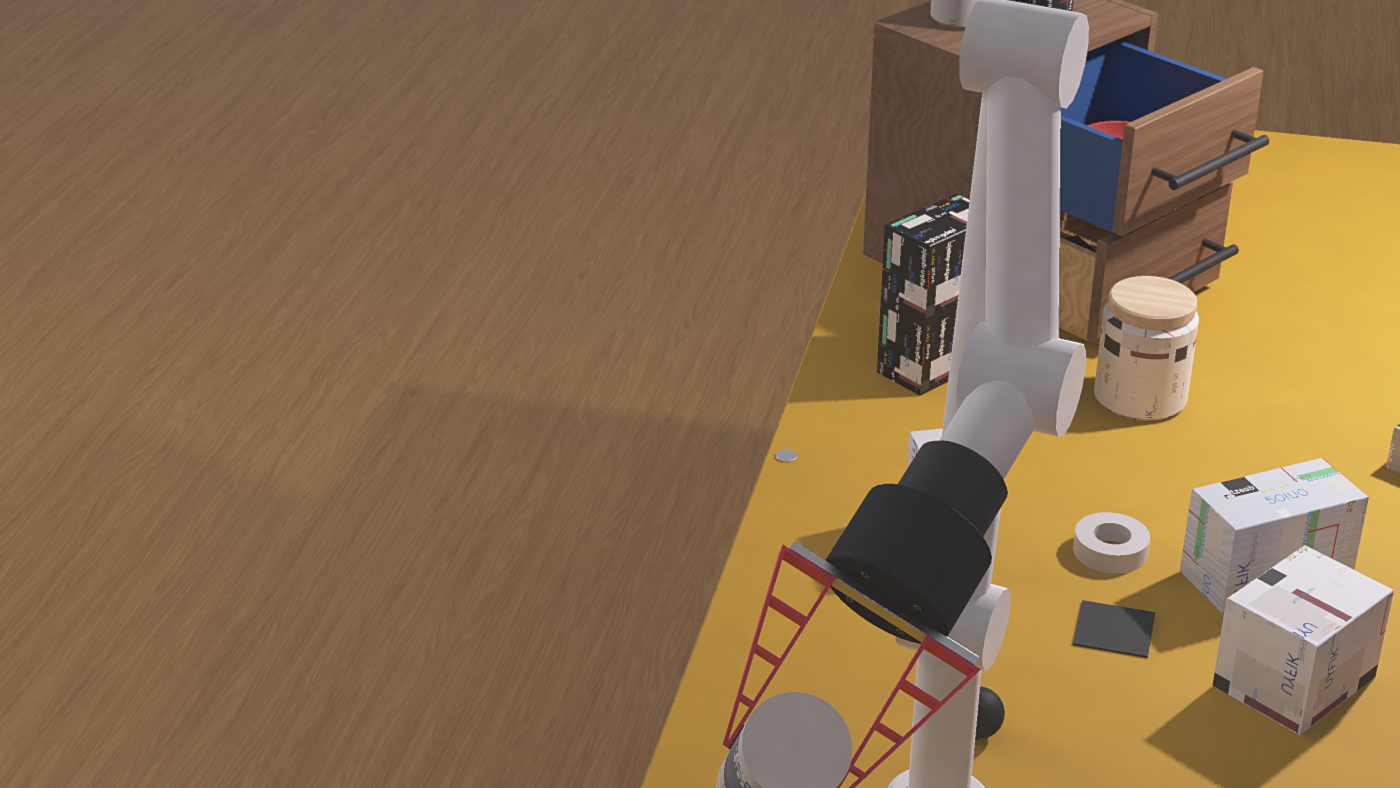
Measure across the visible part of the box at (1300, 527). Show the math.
Real size ~ 15.2 cm
Edges: (1182, 557), (1365, 512)
Size in the image = sqrt((1365 - 1182)**2 + (557 - 512)**2) = 188 px
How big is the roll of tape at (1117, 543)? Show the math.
Real size ~ 6.2 cm
Edges: (1074, 538), (1148, 547)
Size in the image = sqrt((1148 - 1074)**2 + (547 - 538)**2) = 75 px
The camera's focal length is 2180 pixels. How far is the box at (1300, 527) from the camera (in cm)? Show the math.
Distance from the camera = focal length * real size / size in the image = 2180 * 15.2 / 188 = 176.3 cm
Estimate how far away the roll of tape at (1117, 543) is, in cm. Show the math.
Distance from the camera = focal length * real size / size in the image = 2180 * 6.2 / 75 = 180.2 cm
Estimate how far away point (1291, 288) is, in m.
2.254
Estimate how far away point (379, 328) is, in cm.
390.2
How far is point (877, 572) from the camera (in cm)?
119.8
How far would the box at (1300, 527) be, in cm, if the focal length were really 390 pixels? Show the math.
Distance from the camera = focal length * real size / size in the image = 390 * 15.2 / 188 = 31.5 cm
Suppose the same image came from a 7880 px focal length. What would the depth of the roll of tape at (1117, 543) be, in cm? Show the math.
Distance from the camera = focal length * real size / size in the image = 7880 * 6.2 / 75 = 651.4 cm
